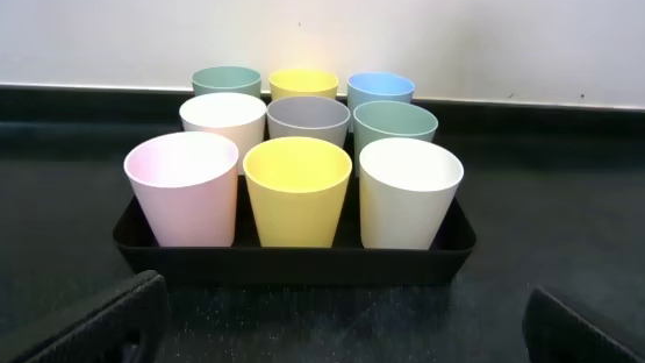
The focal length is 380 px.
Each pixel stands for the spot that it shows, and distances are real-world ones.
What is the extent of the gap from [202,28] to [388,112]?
248 millimetres

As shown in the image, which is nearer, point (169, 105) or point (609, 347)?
point (609, 347)

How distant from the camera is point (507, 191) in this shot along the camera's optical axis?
0.408 m

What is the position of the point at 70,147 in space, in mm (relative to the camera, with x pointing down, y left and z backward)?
(-40, 296, -442)

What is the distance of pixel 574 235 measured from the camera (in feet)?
1.151

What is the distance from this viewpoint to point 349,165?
0.265 metres

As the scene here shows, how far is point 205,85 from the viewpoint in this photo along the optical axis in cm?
40.1

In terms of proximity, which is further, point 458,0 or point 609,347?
point 458,0

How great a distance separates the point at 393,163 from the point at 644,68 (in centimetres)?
43.0

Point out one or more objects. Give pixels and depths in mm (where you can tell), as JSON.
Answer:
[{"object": "pink cup", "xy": [185, 187], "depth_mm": 239}, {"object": "black tray", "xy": [294, 262], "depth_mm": 266}, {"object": "yellow cup", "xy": [298, 191]}, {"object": "white cup", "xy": [410, 191], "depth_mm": 245}]

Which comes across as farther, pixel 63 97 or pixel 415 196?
pixel 63 97

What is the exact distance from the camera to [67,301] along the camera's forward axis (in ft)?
0.871

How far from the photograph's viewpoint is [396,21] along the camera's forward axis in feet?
1.451

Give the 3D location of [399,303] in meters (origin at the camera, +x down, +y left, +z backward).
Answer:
(0.090, -0.057, -0.278)

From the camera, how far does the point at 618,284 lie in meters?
0.302

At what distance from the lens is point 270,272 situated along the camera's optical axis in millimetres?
273

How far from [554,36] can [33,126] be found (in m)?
0.661

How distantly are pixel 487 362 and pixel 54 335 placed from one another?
25.1 cm
